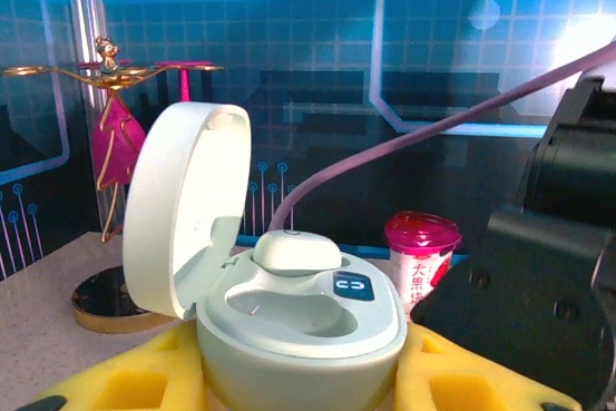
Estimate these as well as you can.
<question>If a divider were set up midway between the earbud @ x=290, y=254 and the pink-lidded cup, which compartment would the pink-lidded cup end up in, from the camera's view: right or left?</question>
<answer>right</answer>
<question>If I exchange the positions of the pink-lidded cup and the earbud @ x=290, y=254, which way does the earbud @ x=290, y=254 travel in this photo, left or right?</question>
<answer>right</answer>
